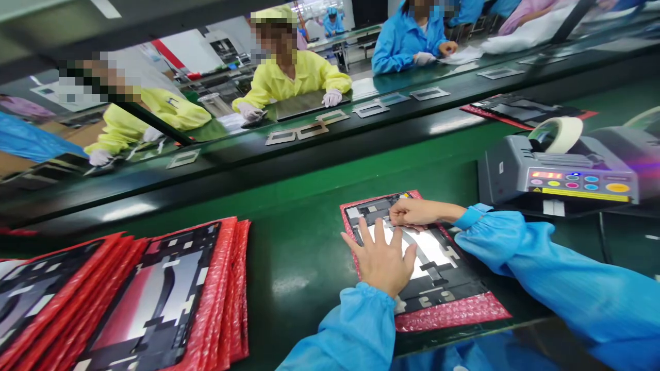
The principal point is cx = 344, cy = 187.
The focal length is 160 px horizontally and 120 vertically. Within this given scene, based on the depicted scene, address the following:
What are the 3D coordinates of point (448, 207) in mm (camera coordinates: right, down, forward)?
(165, 42, 257)

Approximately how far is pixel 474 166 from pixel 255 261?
0.590 meters

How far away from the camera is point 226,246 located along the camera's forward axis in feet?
1.022

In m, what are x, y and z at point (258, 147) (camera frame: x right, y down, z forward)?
(-0.457, -0.272, 0.852)

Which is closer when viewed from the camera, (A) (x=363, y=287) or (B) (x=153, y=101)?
(A) (x=363, y=287)

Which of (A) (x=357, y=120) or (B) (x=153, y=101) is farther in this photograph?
(B) (x=153, y=101)

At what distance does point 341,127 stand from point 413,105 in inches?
13.05

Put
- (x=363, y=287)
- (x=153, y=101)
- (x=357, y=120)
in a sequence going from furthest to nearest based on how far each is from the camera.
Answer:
(x=153, y=101)
(x=357, y=120)
(x=363, y=287)

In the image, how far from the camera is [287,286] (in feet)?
1.004

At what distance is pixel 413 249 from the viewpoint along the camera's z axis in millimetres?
293

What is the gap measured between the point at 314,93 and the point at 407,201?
45.52 inches

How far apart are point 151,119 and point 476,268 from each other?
127.2 cm

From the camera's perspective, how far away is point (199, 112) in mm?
959

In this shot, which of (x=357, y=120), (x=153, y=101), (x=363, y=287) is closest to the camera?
(x=363, y=287)

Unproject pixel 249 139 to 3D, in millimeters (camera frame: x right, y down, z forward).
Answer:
(-500, -329, 847)

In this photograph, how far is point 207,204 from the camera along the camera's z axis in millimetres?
534

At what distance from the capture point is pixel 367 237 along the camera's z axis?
29.8 centimetres

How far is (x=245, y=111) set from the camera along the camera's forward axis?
2.700 ft

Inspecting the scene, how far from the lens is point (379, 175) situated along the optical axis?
1.467 ft

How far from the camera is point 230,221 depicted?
0.357 meters

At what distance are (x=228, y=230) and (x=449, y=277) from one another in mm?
424

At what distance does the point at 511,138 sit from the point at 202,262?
63.3 centimetres
